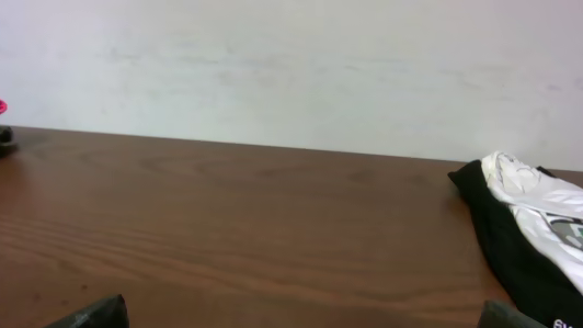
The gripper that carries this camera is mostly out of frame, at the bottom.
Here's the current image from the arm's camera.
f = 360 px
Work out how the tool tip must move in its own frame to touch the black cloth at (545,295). Right 8.4 in, down 5.4 in and forward 7.0 in
